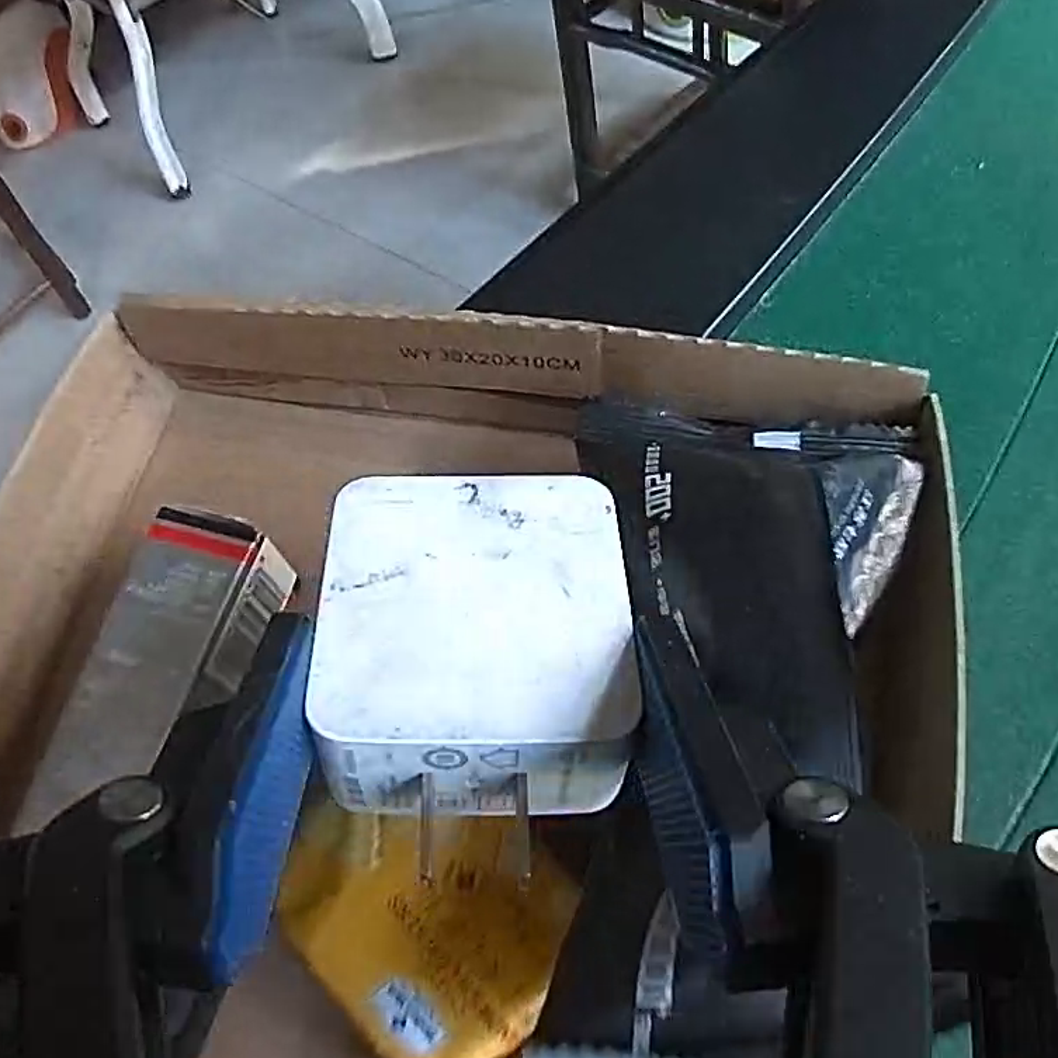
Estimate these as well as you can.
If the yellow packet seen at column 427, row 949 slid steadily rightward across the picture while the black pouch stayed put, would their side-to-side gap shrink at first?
yes
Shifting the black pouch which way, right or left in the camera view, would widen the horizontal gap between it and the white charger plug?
right
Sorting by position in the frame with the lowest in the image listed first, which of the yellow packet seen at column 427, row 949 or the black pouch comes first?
the yellow packet
